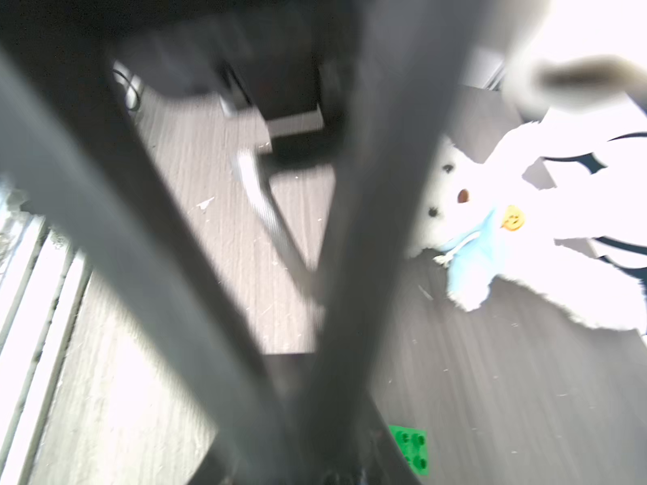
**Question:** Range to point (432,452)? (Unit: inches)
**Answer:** about 11 inches

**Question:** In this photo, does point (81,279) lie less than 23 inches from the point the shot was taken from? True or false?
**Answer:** true

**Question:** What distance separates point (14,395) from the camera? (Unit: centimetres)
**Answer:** about 21 centimetres

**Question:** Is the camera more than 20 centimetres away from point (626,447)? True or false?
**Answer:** true

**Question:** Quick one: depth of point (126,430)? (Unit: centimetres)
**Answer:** about 22 centimetres

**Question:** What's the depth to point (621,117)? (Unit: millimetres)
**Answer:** about 473 millimetres

